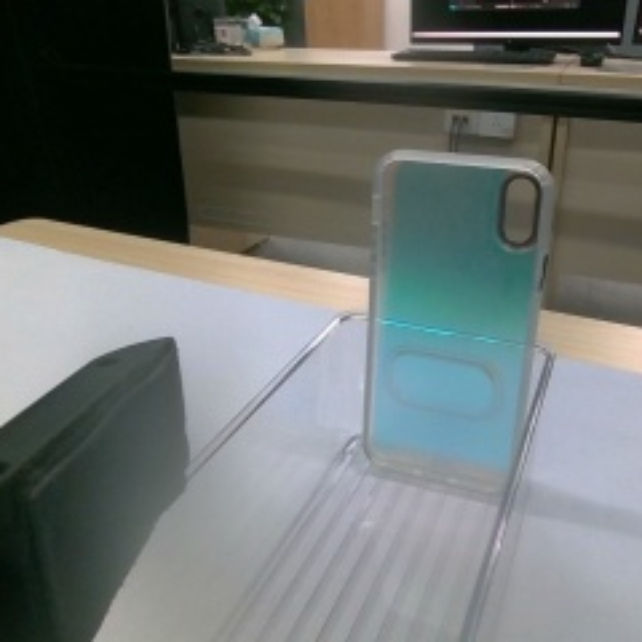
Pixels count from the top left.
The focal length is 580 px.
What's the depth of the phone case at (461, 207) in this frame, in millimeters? The camera sees the phone case at (461, 207) at a depth of 234 mm.
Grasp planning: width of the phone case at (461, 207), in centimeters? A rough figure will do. Measured across, the phone case at (461, 207) comes to 7 cm.
